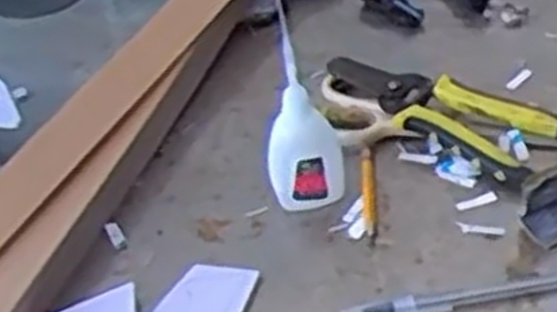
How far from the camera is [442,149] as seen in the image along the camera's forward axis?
65.4cm

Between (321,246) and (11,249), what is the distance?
176 millimetres

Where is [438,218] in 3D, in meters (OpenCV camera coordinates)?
(0.096, 0.037, 0.614)

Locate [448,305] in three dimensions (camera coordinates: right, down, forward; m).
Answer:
(0.091, 0.081, 0.555)

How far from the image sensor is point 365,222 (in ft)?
2.029

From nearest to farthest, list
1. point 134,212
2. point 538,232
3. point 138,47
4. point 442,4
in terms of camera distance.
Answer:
point 538,232 → point 134,212 → point 138,47 → point 442,4

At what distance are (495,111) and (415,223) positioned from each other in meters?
0.105

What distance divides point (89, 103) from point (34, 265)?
0.423ft

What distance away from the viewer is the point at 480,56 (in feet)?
2.458

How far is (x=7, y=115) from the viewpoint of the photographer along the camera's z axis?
2.247ft

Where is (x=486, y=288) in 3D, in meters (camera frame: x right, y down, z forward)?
(0.113, 0.072, 0.560)

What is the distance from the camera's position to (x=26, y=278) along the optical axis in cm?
59.1

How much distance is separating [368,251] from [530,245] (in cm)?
9.3

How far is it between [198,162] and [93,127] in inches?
2.80

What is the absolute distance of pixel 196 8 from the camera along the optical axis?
0.780m

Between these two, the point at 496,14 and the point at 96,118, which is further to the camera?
the point at 496,14

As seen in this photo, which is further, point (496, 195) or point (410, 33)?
point (410, 33)

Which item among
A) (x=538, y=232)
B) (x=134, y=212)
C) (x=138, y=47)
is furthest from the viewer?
(x=138, y=47)

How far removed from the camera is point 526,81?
71.2cm

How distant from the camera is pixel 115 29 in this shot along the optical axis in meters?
0.852

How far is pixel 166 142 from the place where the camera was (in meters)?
0.705

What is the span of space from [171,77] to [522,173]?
0.816ft
